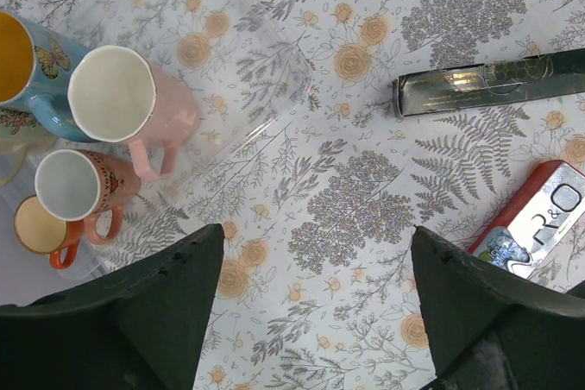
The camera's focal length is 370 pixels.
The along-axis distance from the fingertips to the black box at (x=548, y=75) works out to 216 millimeters.
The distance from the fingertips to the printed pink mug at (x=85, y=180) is 322 millimeters.
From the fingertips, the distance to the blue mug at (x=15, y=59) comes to 407 millimeters.
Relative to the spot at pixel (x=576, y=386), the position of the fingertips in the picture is higher.
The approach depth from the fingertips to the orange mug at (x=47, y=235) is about 132 millimeters.
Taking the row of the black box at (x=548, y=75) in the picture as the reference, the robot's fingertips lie below it.
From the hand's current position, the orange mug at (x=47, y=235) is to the left.
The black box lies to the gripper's right.
